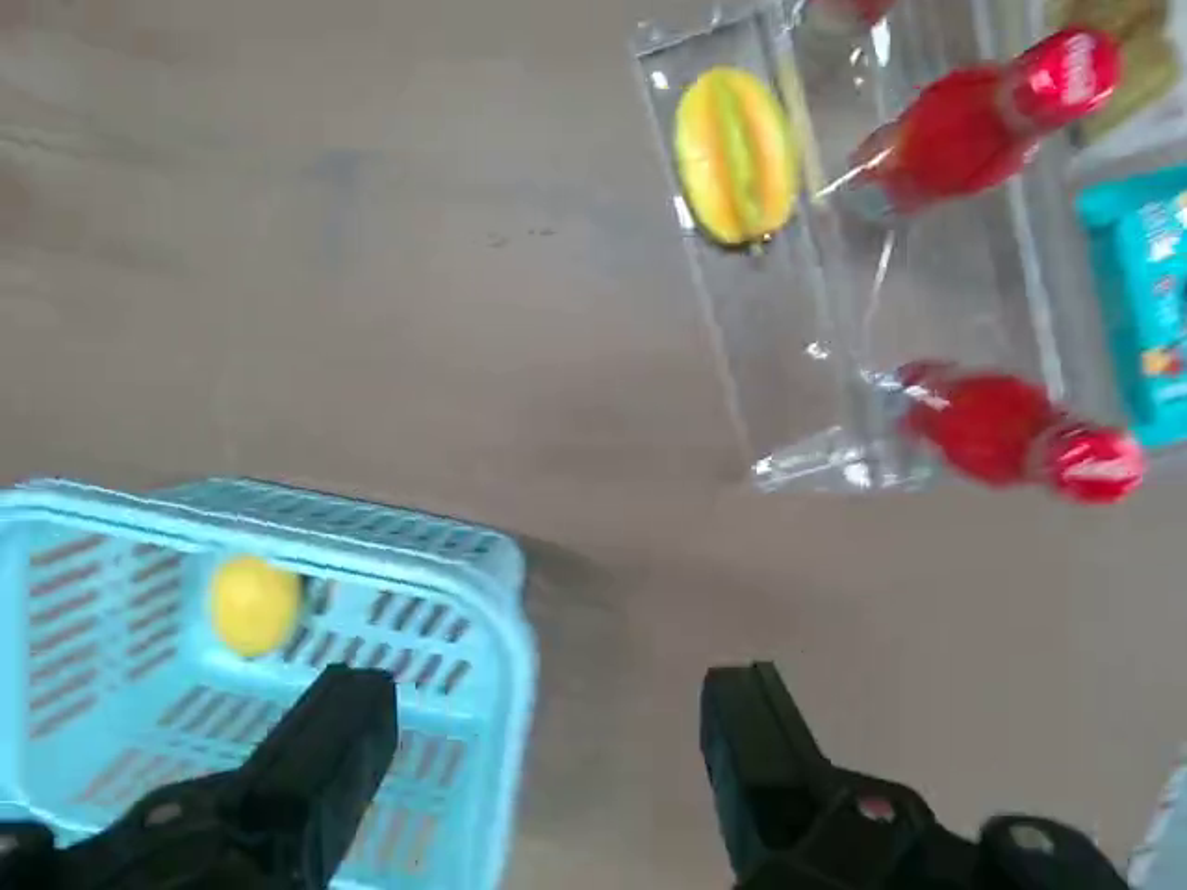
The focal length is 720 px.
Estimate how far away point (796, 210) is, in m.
0.486
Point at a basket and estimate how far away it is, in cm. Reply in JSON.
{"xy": [125, 699], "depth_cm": 51.0}
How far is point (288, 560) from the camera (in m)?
0.374
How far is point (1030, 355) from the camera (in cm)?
49.1
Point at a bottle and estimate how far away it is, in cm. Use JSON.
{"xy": [991, 421], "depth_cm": 30.3}
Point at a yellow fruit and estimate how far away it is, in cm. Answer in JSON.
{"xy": [735, 147], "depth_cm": 41.9}
